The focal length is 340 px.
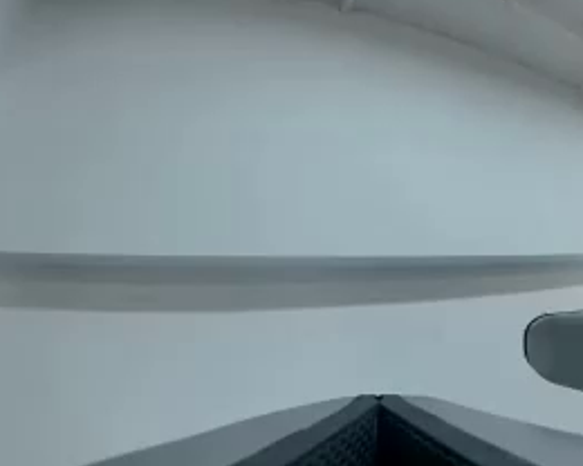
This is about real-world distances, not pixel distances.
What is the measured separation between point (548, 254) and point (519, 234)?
20.9cm

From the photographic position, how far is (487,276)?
1442 mm

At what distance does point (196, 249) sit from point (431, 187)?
3.238ft

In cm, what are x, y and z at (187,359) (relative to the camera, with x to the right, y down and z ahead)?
(-36.5, 42.5, 113.4)

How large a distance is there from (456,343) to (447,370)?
0.127 metres

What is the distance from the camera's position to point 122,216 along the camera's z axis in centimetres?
112.8

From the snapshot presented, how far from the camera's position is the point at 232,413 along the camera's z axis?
1.086m

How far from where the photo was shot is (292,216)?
4.011 feet

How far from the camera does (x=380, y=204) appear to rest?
1301 millimetres

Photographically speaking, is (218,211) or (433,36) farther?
(433,36)

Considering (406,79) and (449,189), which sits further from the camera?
(406,79)

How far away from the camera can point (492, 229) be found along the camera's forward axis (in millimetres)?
1353

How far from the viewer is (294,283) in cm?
129.7

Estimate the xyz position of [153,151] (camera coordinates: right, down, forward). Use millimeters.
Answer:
(-511, -295, 1235)

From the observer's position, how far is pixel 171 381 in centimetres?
109.8

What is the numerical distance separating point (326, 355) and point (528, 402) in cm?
100.7

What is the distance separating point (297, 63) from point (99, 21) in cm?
98.7

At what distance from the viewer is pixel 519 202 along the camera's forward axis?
1.450 m

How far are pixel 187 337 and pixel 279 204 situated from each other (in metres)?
0.562

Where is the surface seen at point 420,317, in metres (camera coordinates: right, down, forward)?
(0.528, 0.358, 1.317)

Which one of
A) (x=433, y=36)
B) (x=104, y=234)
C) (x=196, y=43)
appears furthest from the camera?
(x=433, y=36)

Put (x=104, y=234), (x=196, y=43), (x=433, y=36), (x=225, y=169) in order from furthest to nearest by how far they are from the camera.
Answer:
(x=433, y=36), (x=196, y=43), (x=225, y=169), (x=104, y=234)

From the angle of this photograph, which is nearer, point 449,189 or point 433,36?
point 449,189
